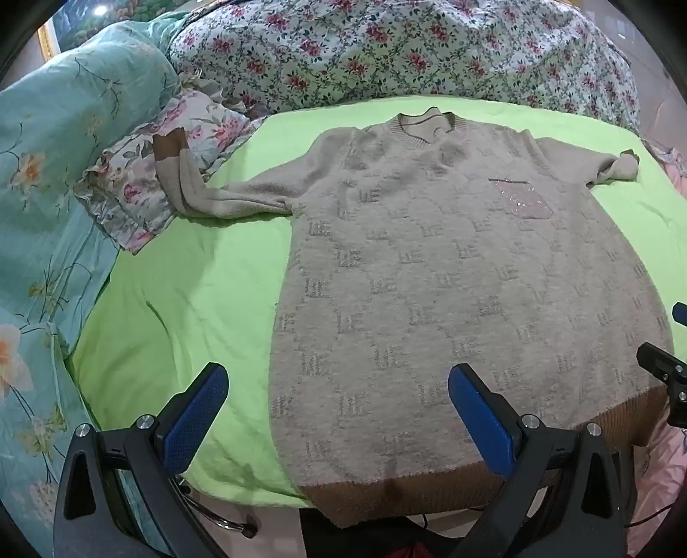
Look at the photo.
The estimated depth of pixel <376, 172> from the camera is 35.5 cm.
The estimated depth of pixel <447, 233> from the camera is 27.7 cm.
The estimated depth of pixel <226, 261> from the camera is 33.2 cm.
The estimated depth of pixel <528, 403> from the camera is 15.7 cm.
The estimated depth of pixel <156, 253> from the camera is 37.9 cm.
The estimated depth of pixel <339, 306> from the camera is 25.1 cm.
